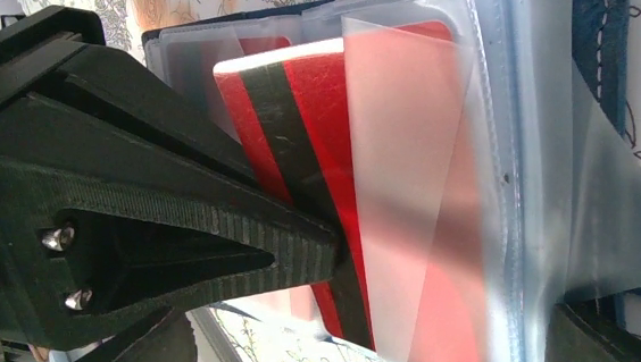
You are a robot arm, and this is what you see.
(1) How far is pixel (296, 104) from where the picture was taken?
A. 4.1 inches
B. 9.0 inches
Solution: A
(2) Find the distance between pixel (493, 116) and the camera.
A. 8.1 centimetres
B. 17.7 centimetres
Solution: A
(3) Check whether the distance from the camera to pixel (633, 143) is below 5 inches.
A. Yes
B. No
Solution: A
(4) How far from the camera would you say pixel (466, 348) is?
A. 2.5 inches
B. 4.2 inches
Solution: B
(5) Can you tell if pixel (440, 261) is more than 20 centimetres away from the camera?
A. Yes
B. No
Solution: B
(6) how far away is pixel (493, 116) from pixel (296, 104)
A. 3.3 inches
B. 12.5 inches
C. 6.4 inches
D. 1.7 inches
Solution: D
